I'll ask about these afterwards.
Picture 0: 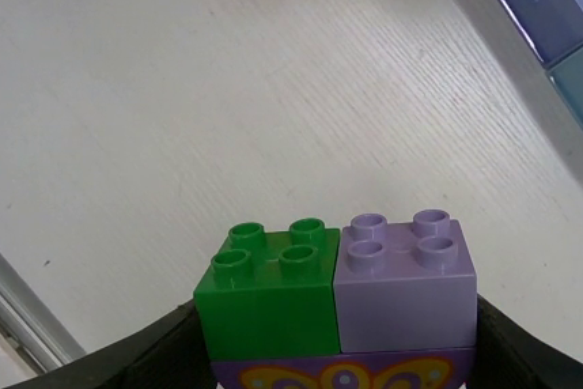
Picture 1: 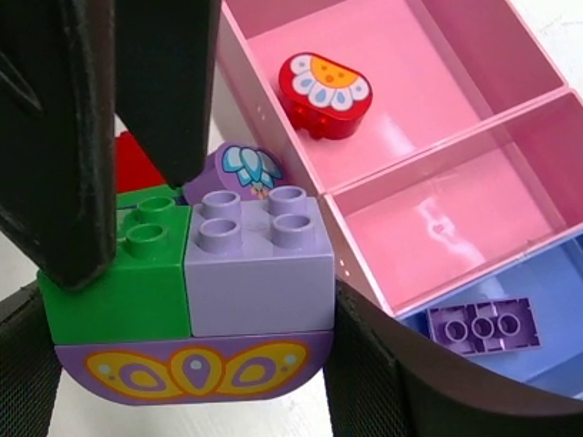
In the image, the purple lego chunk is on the right.
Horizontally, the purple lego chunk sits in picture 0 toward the right.
